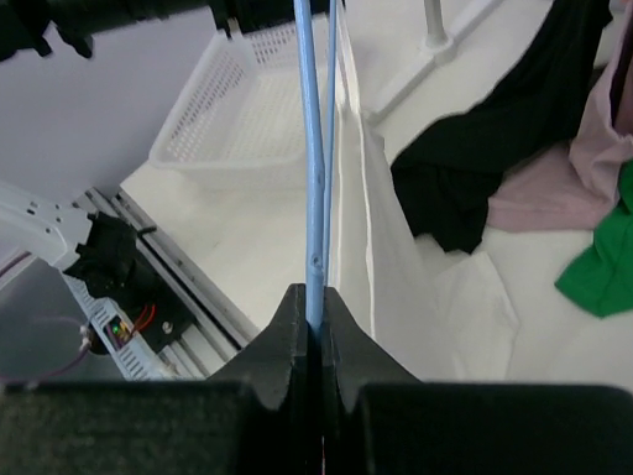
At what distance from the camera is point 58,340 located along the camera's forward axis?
71.0cm

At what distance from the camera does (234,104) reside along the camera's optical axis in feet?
2.839

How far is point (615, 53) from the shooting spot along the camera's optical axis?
38.6cm

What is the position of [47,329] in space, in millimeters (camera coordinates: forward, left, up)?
(731, 407, -139)

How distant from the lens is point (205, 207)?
770 millimetres

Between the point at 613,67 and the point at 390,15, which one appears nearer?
the point at 613,67

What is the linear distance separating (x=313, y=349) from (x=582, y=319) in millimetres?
483

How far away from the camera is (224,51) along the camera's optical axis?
33.64 inches

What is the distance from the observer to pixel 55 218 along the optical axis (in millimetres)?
559

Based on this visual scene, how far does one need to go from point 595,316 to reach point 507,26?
20.21 inches

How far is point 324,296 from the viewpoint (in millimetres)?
129

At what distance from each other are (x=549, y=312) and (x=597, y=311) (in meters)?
0.045

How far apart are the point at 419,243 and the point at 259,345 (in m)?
0.525

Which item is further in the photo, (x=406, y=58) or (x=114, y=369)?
(x=406, y=58)

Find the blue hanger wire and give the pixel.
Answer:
[308, 116]

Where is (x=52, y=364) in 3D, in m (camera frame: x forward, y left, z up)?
(0.689, 0.377, -0.181)

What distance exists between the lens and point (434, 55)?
759mm

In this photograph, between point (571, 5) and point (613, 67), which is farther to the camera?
point (571, 5)
